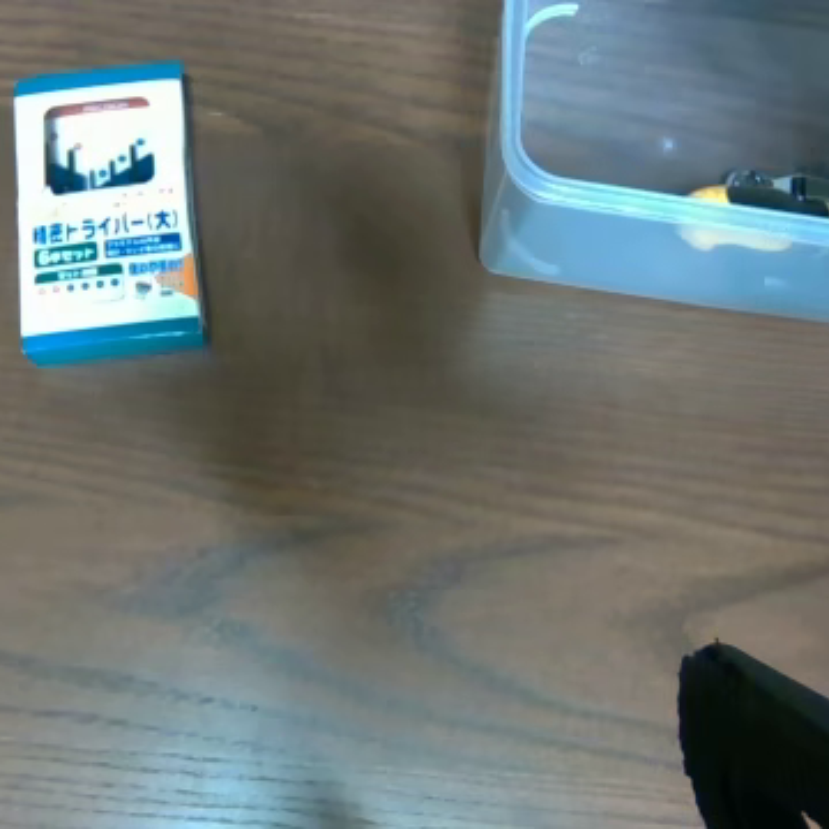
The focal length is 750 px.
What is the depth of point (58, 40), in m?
0.37
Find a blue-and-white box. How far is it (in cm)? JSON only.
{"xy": [107, 199], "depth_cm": 32.6}
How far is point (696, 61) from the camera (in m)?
0.37
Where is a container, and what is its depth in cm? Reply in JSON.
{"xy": [659, 93], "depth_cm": 36.4}
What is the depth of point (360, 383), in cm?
33.0
